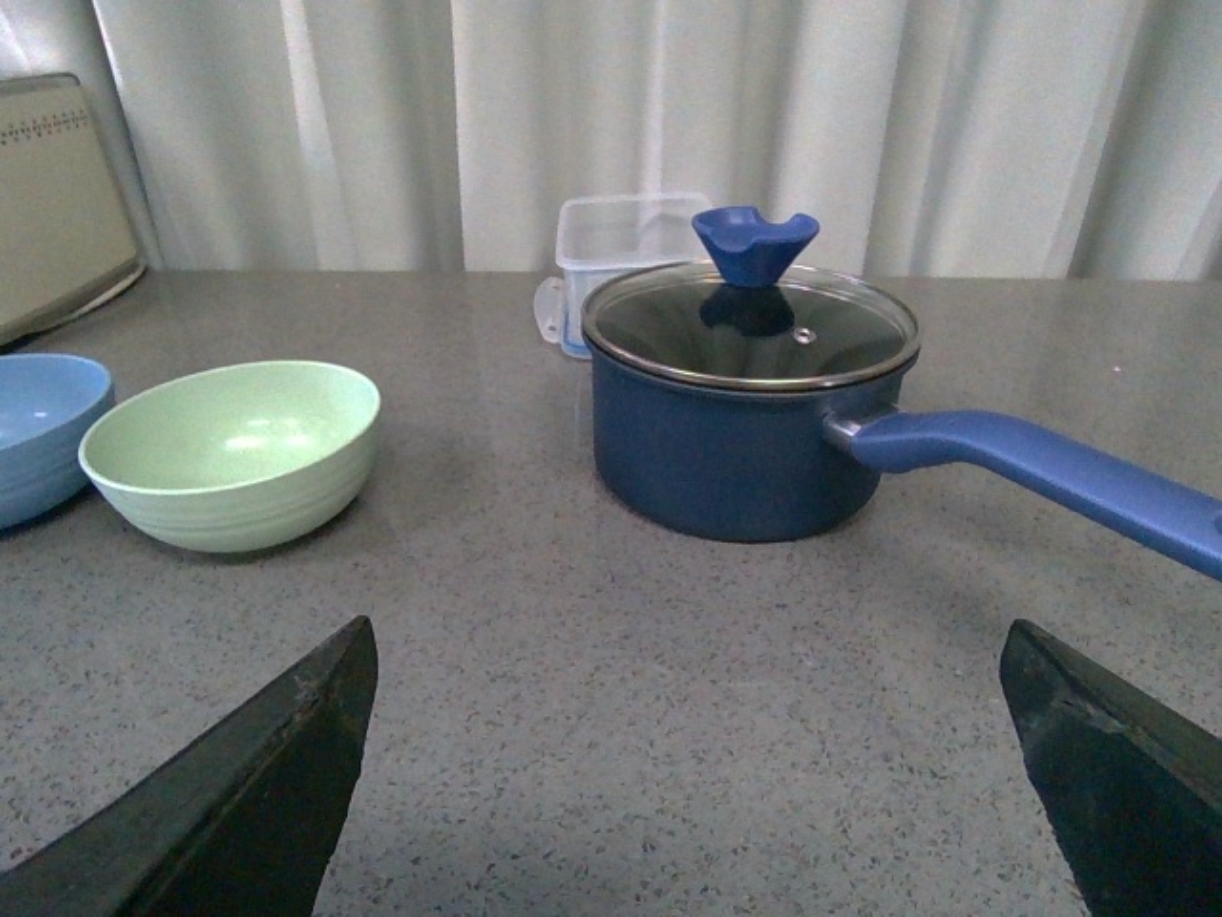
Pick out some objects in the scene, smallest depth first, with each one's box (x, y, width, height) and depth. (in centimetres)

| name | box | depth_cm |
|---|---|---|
| blue saucepan with lid | [582, 208, 640, 371] | 31.8 |
| light green bowl | [78, 361, 302, 191] | 41.3 |
| light blue bowl | [0, 353, 115, 176] | 43.7 |
| beige laptop | [0, 75, 145, 271] | 63.3 |
| clear plastic container | [535, 193, 175, 166] | 72.1 |

